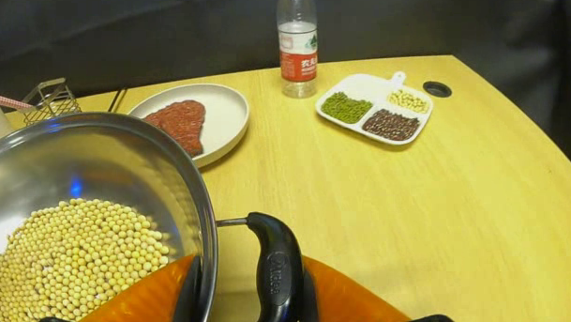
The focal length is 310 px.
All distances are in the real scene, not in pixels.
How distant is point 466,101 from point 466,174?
19.7cm

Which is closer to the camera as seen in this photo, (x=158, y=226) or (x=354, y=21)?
(x=158, y=226)

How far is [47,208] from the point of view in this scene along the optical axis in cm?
20.0

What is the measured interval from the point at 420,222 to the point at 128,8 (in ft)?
1.972

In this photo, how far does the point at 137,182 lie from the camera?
206 mm

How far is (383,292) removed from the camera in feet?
0.803

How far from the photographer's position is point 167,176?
0.609ft

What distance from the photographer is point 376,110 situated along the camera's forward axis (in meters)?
0.434

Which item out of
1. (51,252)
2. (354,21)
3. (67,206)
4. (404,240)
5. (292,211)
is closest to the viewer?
(51,252)

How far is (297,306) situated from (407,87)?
45.9cm

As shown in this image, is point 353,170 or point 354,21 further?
point 354,21

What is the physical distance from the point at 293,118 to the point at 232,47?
0.222 meters

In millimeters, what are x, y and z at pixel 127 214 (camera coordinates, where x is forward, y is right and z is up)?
(203, -118, -49)

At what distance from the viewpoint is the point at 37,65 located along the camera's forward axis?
1.487 ft

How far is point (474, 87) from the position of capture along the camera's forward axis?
48.8 centimetres

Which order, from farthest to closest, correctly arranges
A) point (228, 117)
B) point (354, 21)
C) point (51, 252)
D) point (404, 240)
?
point (354, 21) → point (228, 117) → point (404, 240) → point (51, 252)

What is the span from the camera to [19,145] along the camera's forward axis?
188 mm

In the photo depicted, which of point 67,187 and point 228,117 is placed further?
point 228,117

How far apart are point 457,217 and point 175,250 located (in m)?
0.290

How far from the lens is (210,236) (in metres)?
0.131

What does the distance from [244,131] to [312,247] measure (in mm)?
200

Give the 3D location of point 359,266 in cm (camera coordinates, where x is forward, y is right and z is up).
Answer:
(27.0, 7.4, -11.5)

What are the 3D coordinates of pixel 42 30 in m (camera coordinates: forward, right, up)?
(0.409, -0.493, 0.300)
